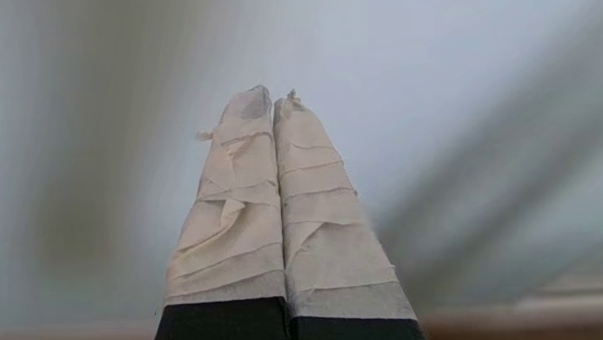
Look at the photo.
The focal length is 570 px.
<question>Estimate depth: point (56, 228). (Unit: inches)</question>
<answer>Looks like 20.7 inches.</answer>
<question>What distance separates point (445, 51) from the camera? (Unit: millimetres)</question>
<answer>About 410 millimetres from the camera.</answer>
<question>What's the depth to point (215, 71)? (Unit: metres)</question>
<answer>Somewhere near 0.382 metres.</answer>
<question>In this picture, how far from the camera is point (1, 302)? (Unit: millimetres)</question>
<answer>Its depth is about 649 millimetres.</answer>
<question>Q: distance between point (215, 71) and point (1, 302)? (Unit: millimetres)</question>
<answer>Roughly 465 millimetres.</answer>
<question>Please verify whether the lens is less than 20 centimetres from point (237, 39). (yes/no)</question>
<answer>No.</answer>
